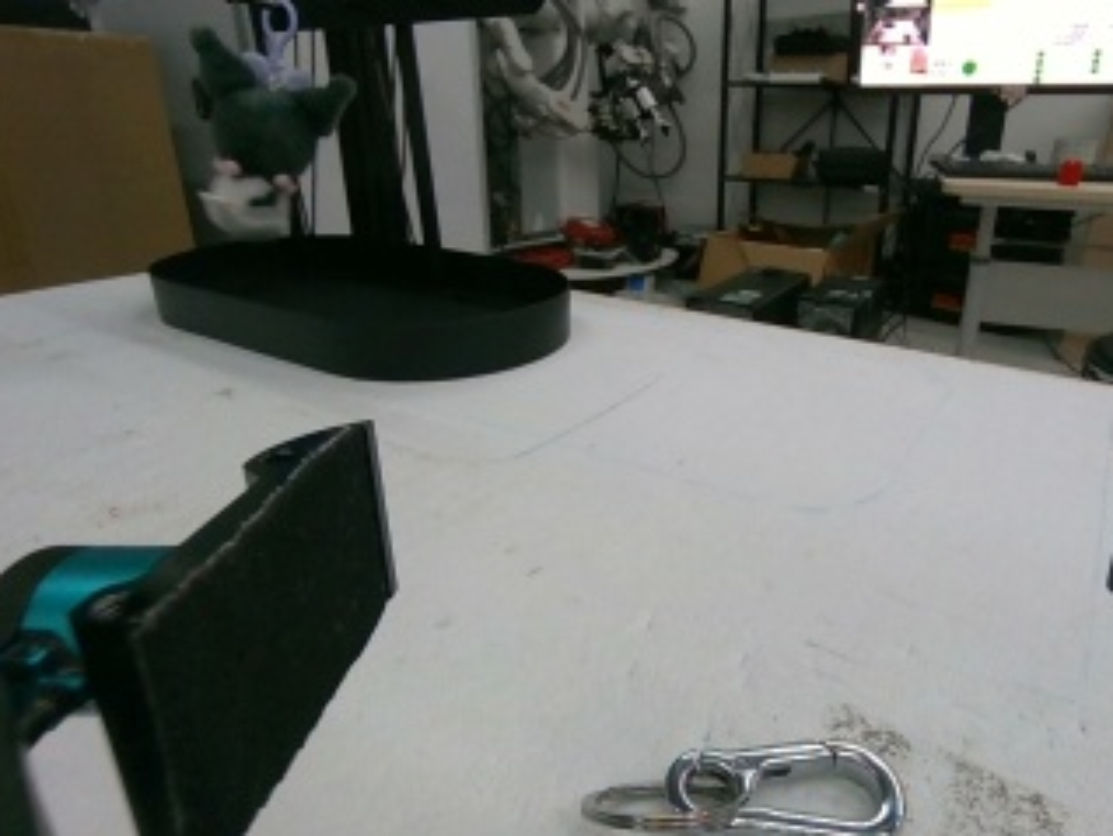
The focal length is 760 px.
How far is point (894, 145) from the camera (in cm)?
299.4
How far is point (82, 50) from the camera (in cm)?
166.0
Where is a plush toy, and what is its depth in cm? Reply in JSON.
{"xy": [267, 110], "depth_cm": 48.3}
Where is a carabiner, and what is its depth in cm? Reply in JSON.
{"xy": [743, 767], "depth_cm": 15.6}
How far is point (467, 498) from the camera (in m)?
0.27
